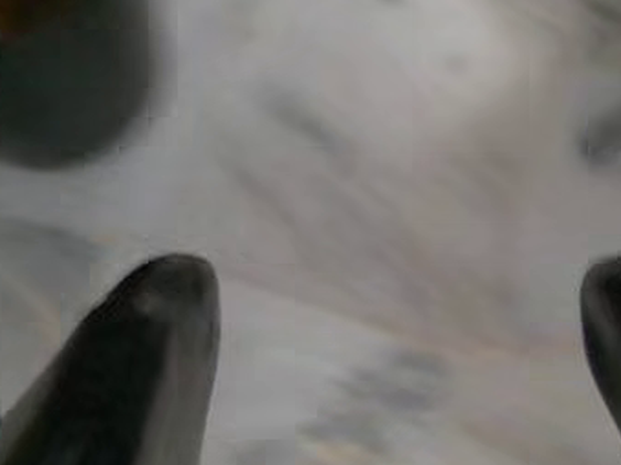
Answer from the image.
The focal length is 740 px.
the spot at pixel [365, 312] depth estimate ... 688 millimeters
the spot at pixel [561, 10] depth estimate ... 808 millimeters
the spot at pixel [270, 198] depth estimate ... 713 millimeters
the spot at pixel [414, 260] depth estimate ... 701 millimeters
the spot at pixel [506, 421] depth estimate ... 667 millimeters
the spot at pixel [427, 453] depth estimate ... 661 millimeters
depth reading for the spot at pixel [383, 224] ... 710 millimeters
